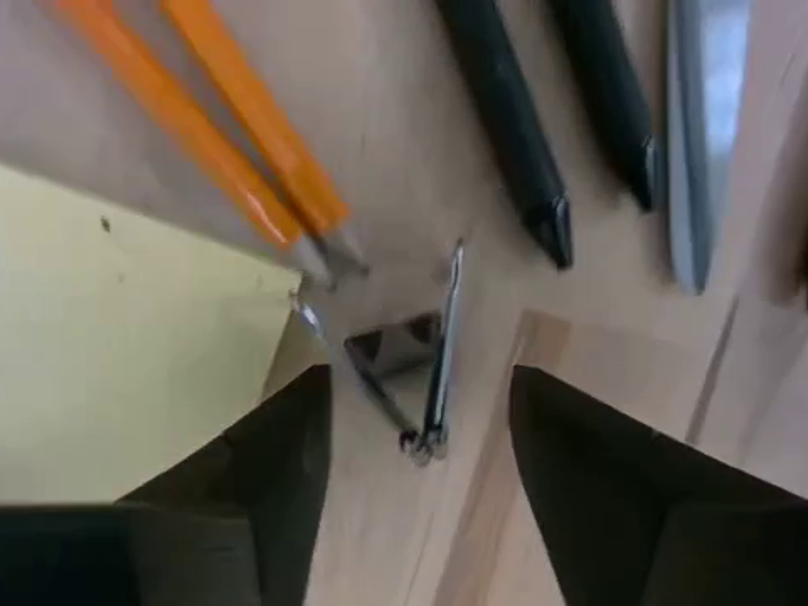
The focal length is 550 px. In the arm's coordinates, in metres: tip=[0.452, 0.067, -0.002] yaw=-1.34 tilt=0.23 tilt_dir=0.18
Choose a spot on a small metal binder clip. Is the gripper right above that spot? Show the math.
Small metal binder clip: at (408, 379)
Going straight down, the gripper lands at: (431, 389)
Offset right in the picture: about -0.005 m
Offset up in the picture: about 0.002 m
Picture right, in the arm's axes = (cos(yaw), sin(yaw)) = (cos(-1.34), sin(-1.34)) = (0.229, -0.973)
Picture up, in the arm's axes = (-sin(yaw), cos(yaw)) = (0.973, 0.229)
Move = offset right * picture right + offset up * picture up = -0.005 * (0.229, -0.973) + 0.002 * (0.973, 0.229) = (0.001, 0.005) m
Target = tip + move = (0.452, 0.067) + (0.001, 0.005) = (0.453, 0.072) m
Distance to move = sqrt(0.001^2 + 0.005^2) = 0.005 m
Lined up (within 0.02 m)? 0.005 < 0.02, so yes
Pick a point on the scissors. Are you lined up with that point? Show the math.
Scissors: at (692, 143)
Going straight down, the gripper lands at: (431, 389)
Offset right in the picture: about 0.051 m
Offset up in the picture: about 0.050 m
Picture right, in the arm's axes = (cos(yaw), sin(yaw)) = (cos(-1.34), sin(-1.34)) = (0.229, -0.973)
Picture up, in the arm's axes = (-sin(yaw), cos(yaw)) = (0.973, 0.229)
Move = offset right * picture right + offset up * picture up = 0.051 * (0.229, -0.973) + 0.050 * (0.973, 0.229) = (0.060, -0.038) m
Target = tip + move = (0.452, 0.067) + (0.060, -0.038) = (0.512, 0.029) m
Distance to move = sqrt(0.060^2 + (-0.038)^2) = 0.071 m
Lined up (within 0.02 m)? 0.071 >= 0.02, so no
